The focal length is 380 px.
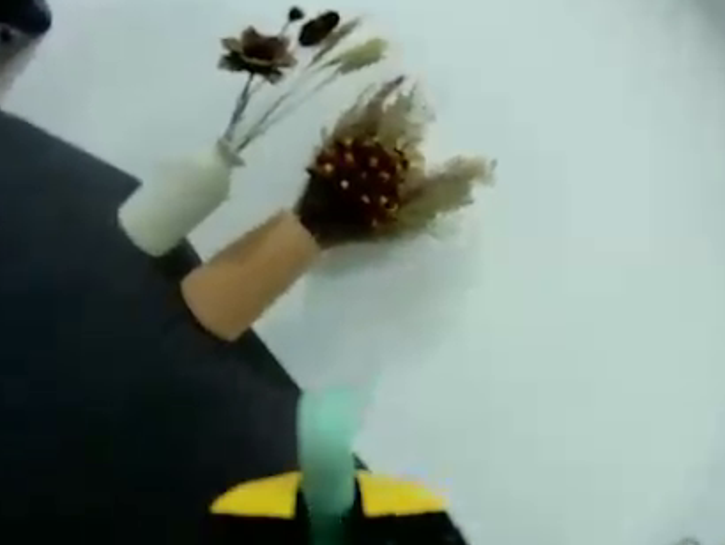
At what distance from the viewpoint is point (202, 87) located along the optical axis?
514mm

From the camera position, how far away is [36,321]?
5.48 inches

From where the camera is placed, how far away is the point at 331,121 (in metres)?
0.511

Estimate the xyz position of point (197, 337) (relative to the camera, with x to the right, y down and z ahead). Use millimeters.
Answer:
(-153, 59, 319)

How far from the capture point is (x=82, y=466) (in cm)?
11.1

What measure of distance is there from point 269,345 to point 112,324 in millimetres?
298

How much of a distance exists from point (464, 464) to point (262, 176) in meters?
0.517

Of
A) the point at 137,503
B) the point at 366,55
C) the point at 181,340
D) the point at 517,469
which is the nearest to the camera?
the point at 137,503

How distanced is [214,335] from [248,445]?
13.4 cm

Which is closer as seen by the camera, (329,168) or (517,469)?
(329,168)

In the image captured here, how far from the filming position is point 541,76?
0.526m

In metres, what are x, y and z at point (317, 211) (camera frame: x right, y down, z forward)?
(-0.045, -0.062, 0.371)

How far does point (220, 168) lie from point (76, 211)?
0.151 meters

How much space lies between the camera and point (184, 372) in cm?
25.6

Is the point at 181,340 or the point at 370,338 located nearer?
the point at 181,340

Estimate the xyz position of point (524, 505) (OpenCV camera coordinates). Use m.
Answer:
(0.280, 0.376, 0.488)

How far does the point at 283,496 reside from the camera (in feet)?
0.283

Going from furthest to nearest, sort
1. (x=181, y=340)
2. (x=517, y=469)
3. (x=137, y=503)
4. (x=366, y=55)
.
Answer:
(x=517, y=469)
(x=366, y=55)
(x=181, y=340)
(x=137, y=503)

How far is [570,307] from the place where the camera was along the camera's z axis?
0.506m

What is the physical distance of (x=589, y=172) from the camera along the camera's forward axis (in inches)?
20.41

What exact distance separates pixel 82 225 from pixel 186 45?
46.4 cm

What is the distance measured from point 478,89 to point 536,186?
0.579 ft

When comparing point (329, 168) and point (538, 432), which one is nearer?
point (329, 168)
